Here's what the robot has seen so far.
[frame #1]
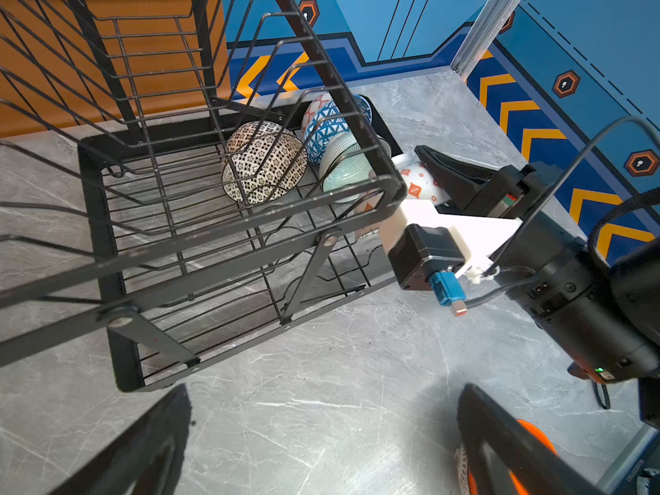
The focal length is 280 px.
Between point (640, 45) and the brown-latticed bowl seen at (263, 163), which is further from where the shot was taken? Point (640, 45) is the more distant one.
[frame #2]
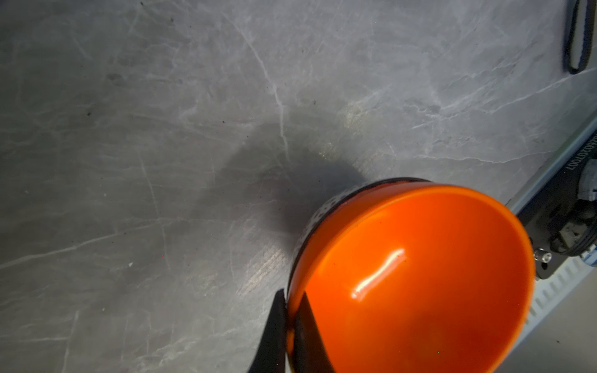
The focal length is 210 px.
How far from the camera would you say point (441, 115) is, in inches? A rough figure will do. 7in or so.
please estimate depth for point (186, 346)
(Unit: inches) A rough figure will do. It's roughly 6in from the lens.
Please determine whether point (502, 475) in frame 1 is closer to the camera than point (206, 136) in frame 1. yep
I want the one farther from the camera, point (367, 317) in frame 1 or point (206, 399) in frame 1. Probably point (367, 317) in frame 1.
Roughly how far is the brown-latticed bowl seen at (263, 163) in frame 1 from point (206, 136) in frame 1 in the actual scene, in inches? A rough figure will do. Just about 5in.
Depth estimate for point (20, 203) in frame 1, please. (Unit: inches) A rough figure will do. It's 13in away.
